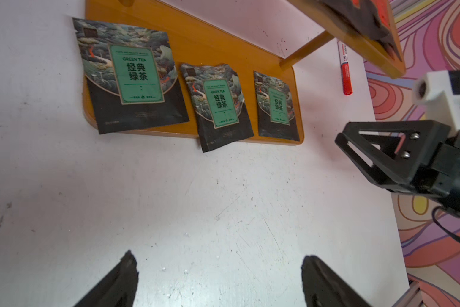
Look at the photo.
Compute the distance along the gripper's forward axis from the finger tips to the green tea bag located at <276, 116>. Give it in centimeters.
20.9 cm
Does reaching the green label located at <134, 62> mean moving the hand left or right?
left
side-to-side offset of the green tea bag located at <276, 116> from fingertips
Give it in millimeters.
right by 80 mm
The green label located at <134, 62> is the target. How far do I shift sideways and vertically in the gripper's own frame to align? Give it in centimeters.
left by 7.5 cm and up by 7.6 cm
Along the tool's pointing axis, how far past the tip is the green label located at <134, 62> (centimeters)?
12.8 cm
